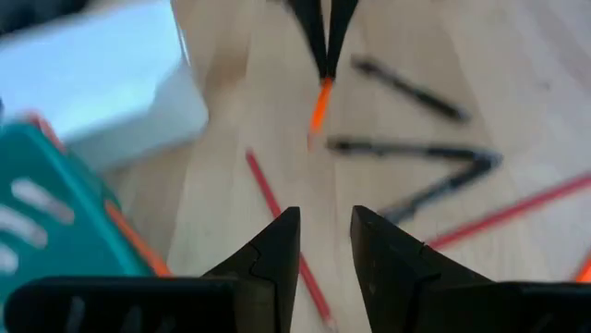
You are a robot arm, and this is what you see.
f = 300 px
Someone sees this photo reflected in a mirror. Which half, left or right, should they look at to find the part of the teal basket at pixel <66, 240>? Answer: Right
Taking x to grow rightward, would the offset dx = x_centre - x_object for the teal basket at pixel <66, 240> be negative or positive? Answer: Positive
